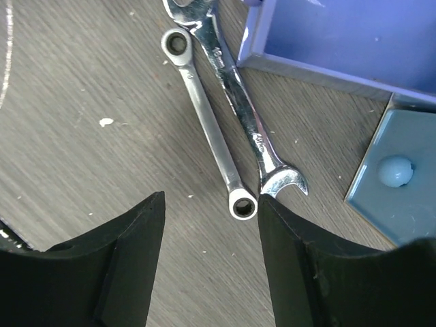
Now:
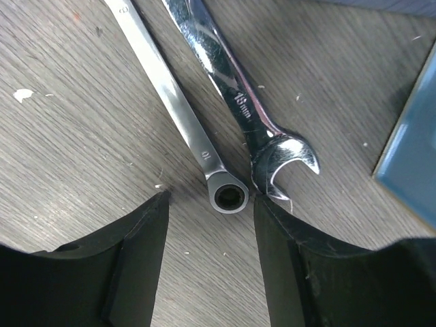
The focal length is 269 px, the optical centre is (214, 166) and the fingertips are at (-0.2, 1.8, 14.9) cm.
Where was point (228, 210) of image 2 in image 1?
[241, 217]
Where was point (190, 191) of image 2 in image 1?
[214, 202]
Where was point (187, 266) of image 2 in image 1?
[202, 263]
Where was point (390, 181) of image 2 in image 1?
[357, 204]
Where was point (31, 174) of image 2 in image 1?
[96, 179]
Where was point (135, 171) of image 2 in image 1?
[176, 183]
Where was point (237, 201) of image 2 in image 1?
[249, 211]
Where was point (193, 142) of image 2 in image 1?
[223, 166]
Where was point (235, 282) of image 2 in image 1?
[238, 279]
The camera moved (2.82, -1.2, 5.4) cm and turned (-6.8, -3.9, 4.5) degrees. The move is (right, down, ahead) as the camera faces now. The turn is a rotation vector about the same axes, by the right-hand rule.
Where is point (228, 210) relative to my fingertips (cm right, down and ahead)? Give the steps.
Match in image 1: (241, 217)
Lens distortion: small
With the camera's turn undone = (241, 217) rotated by (6.8, 3.9, -4.5) degrees = (262, 182)
Disparity in x = 262 − 228 = 34 px
Pixels from centre = 262 − 214 = 48 px
Depth = (focal length × move right − pixels from centre × move ahead) ÷ disparity = (269 × 2.82 − 48 × 5.4) ÷ 34 = (758.58 − 259.2) ÷ 34 = 499.38 ÷ 34 = 14.7 cm
Right of the camera = (x − centre x) × depth ÷ focal length = (228 − 214) × 14.7 ÷ 269 = 0.8 cm
Down from the camera = (y − centre y) × depth ÷ focal length = (210 − 166) × 14.7 ÷ 269 = 2.4 cm
Offset = (right, down, depth) − fingertips = (0.8, 2.4, 14.7) − (-0.2, 1.8, 14.9) = (1.0, 0.6, -0.2) cm
Between the fingers? yes
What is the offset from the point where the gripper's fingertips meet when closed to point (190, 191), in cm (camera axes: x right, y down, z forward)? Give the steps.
Match in image 1: (214, 202)
Lens distortion: small
With the camera's turn undone = (214, 202) rotated by (6.8, 3.9, -4.5) degrees = (234, 169)
Disparity in x = 234 − 190 = 44 px
Pixels from centre = 234 − 214 = 20 px
Depth = (focal length × move right − pixels from centre × move ahead) ÷ disparity = (269 × 2.82 − 20 × 5.4) ÷ 44 = (758.58 − 108) ÷ 44 = 650.58 ÷ 44 = 14.8 cm
Right of the camera = (x − centre x) × depth ÷ focal length = (190 − 214) × 14.8 ÷ 269 = -1.3 cm
Down from the camera = (y − centre y) × depth ÷ focal length = (191 − 166) × 14.8 ÷ 269 = 1.4 cm
Offset = (right, down, depth) − fingertips = (-1.3, 1.4, 14.8) − (-0.2, 1.8, 14.9) = (-1.1, -0.4, -0.1) cm
Between the fingers? yes
